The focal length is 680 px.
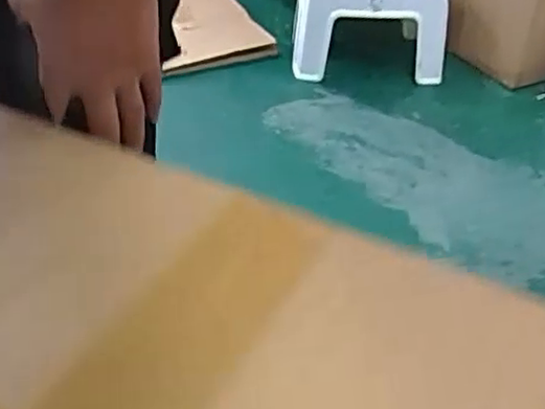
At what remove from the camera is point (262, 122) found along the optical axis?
1415 mm

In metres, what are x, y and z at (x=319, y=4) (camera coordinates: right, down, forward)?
(0.099, -0.427, 1.495)

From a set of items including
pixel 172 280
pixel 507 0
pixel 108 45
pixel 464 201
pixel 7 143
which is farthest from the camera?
pixel 507 0

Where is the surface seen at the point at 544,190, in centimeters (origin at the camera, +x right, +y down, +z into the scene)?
(49.0, -2.4, 125.9)

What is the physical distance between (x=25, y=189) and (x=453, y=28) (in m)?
1.393

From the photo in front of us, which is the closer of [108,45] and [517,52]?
[108,45]

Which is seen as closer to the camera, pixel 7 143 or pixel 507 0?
pixel 7 143

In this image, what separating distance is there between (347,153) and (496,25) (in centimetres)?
46.2

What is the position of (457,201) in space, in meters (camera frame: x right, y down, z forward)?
(0.326, -0.005, 1.224)

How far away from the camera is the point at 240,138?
4.669 feet

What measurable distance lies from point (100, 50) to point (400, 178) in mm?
860

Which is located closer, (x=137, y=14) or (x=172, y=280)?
(x=172, y=280)

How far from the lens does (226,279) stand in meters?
0.303

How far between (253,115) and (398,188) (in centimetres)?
37.0

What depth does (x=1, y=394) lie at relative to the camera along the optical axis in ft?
0.785

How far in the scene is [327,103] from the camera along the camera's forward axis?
1489 millimetres

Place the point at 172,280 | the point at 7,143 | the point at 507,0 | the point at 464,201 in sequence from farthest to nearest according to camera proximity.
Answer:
the point at 507,0 → the point at 464,201 → the point at 7,143 → the point at 172,280

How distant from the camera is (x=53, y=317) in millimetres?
271

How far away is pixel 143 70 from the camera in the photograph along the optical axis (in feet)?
1.596

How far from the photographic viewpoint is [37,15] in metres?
0.445

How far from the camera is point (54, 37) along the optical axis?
0.451 meters

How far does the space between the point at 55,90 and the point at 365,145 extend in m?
0.942
